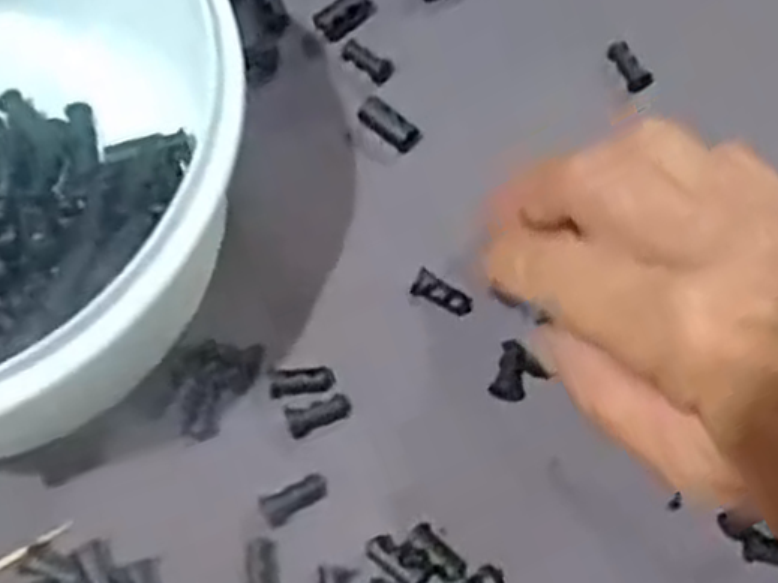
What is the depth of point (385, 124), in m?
0.333
